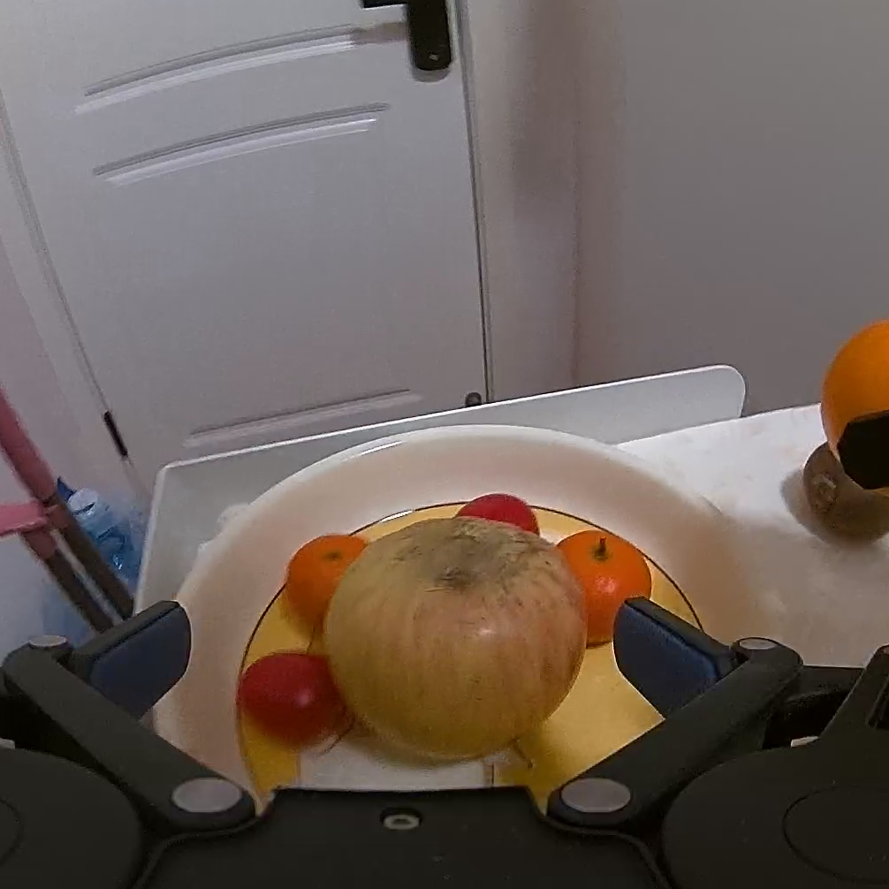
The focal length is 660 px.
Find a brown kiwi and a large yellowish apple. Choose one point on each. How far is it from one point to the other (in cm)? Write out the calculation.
Brown kiwi: pixel (843, 497), depth ~ 22.7 cm
Large yellowish apple: pixel (455, 640), depth ~ 15.4 cm
Offset in the image plane ~ 17.0 cm
Depth offset = 22.7 - 15.4 = 7.3 cm
Total distance = sqrt(offset in the image plane**2 + depth offset**2) = sqrt(17.0**2 + 7.3**2) = 18.5 cm
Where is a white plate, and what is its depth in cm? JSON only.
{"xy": [642, 481], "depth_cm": 24.0}
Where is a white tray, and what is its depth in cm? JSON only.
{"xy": [632, 396], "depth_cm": 28.1}
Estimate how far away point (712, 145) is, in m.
0.650
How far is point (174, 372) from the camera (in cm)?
117.6
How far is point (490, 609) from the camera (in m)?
0.157
